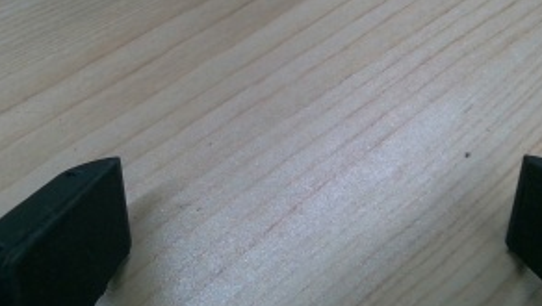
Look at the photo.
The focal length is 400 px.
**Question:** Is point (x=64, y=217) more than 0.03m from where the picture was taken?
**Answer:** Yes

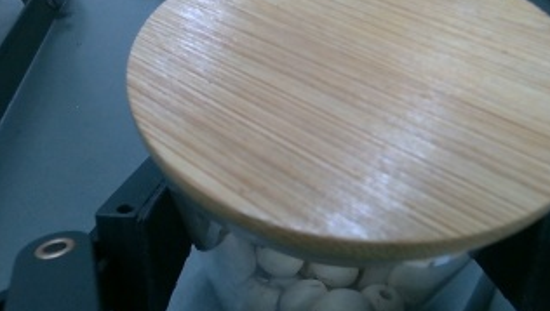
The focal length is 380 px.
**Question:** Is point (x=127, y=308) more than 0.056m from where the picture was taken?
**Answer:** Yes

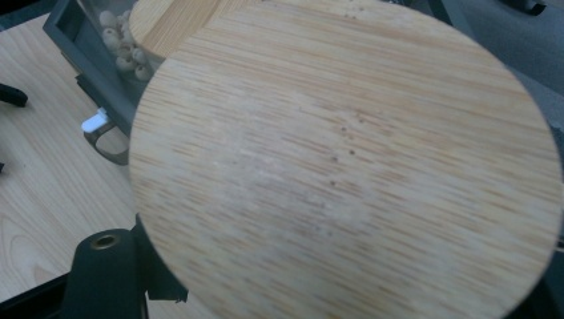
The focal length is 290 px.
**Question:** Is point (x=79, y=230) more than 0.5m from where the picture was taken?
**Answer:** No

